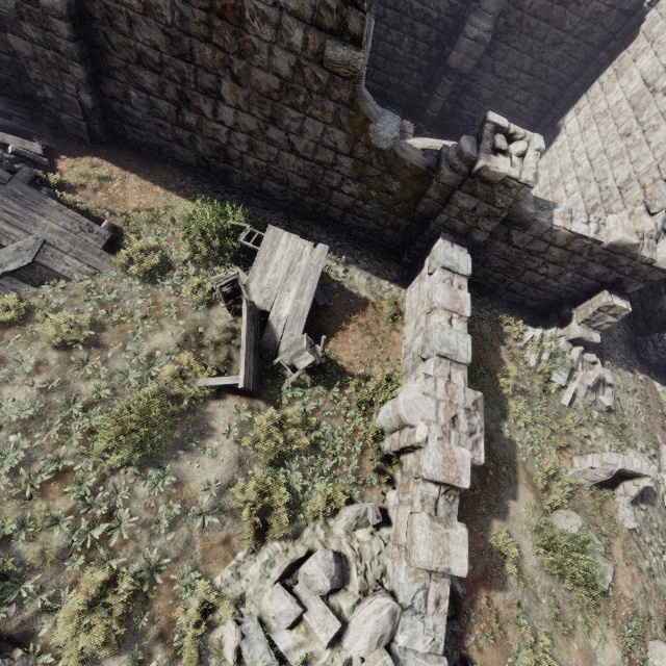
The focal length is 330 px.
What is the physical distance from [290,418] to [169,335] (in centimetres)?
282

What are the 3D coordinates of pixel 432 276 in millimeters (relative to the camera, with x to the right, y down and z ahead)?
(2298, -1311, 7699)

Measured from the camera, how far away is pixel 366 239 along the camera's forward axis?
945cm

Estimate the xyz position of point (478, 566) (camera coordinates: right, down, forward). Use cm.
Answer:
(266, 428, 610)

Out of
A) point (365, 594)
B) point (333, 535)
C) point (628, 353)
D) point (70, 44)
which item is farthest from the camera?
point (628, 353)

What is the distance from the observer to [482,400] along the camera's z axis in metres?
6.19

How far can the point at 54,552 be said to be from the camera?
4.41m

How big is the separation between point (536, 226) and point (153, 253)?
28.5ft

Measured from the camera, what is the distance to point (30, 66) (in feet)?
22.5

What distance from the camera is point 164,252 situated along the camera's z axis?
7.18 meters

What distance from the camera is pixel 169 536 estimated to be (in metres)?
4.87

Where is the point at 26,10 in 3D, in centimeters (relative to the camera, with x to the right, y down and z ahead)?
(-550, -578, 598)

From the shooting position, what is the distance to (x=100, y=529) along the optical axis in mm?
4621

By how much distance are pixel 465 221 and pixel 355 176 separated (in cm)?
280

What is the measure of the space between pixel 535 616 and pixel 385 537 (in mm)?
3246

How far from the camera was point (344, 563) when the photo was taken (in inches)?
202

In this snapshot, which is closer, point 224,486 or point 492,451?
point 224,486

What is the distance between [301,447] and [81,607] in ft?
11.2

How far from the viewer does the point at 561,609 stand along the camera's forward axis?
622cm

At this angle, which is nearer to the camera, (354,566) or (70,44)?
(354,566)

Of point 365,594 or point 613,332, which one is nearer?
point 365,594

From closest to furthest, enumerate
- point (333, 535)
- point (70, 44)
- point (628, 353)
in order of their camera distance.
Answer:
point (333, 535), point (70, 44), point (628, 353)

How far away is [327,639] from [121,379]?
16.2 feet
